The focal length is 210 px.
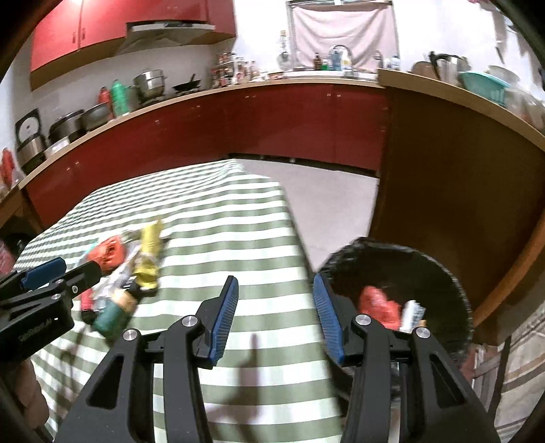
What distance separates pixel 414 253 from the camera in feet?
0.888

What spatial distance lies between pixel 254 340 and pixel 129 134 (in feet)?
4.880

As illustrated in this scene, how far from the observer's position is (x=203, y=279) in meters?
0.180

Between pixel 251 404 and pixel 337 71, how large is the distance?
87.42 inches

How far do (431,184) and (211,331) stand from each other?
54.1cm

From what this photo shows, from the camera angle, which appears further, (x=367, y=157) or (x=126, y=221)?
(x=367, y=157)

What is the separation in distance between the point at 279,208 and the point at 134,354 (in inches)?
8.90

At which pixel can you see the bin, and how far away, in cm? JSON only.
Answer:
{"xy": [439, 273], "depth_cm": 23.7}

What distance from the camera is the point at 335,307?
8.7 cm

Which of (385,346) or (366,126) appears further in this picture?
(366,126)

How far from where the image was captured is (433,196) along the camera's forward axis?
41.1 centimetres

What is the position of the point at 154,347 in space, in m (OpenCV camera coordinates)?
(-0.049, 0.047, 0.064)

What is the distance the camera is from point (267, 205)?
0.875 ft

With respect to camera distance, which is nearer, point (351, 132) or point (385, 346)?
point (385, 346)

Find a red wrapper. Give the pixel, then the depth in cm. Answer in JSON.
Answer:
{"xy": [380, 307], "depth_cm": 27.3}

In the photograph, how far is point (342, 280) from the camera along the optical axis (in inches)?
11.10

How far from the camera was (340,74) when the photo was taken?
4.863 ft

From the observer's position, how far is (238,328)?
0.144 metres

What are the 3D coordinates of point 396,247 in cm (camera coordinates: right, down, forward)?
(18.6, 2.7, 28.5)
